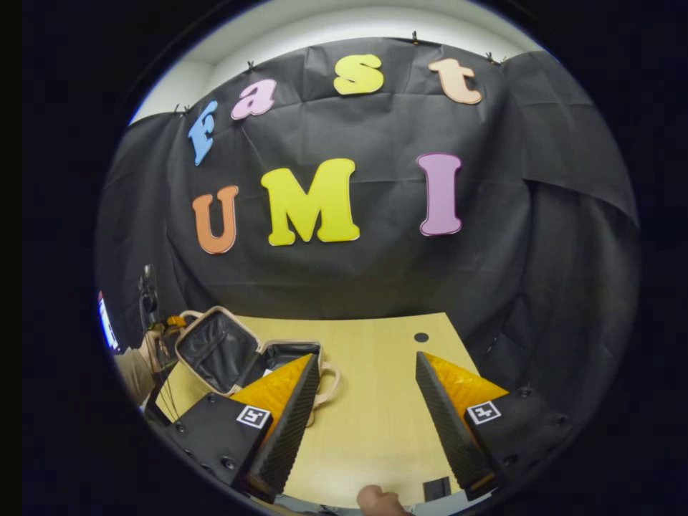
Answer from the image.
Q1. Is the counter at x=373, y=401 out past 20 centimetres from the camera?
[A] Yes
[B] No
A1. A

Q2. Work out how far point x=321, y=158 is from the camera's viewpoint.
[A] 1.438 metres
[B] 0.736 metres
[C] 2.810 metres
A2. B

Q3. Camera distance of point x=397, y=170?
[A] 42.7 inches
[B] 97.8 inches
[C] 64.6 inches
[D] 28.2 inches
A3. D

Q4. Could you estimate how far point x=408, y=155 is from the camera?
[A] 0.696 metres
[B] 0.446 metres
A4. A

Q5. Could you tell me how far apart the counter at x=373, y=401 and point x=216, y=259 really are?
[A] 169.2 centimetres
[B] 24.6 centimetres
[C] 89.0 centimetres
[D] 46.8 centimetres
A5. C

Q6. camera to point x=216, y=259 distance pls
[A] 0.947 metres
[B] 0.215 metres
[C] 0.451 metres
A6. A

